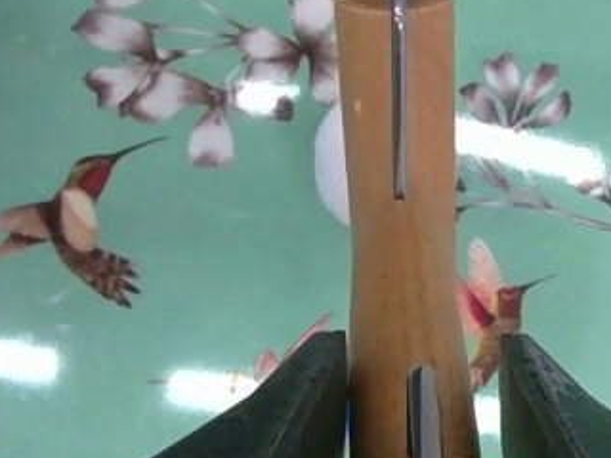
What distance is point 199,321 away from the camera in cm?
33.7

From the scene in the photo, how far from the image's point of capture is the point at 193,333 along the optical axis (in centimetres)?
33.8

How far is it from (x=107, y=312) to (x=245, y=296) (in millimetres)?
53

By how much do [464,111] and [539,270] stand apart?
0.072m

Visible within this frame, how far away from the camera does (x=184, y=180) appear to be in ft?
1.079

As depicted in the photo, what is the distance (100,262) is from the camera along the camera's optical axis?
33.4cm

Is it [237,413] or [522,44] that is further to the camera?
[522,44]

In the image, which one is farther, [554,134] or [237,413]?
[554,134]

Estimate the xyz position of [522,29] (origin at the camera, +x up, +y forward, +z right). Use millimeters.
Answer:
(79, 319, 86)

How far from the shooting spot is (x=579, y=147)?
32.6cm

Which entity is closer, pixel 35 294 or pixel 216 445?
pixel 216 445

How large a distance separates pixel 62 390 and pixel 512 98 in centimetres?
21.1

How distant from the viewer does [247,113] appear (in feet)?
1.066

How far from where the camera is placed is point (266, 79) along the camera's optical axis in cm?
32.3

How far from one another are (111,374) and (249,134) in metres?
0.109

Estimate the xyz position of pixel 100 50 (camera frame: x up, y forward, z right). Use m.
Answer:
(0.067, 0.323, -0.075)

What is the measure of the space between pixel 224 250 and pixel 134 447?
87mm

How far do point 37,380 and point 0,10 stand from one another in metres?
0.140

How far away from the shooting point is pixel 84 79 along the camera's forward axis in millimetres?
324

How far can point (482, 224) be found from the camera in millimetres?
330

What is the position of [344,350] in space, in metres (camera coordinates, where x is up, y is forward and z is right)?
(-0.020, 0.137, 0.007)
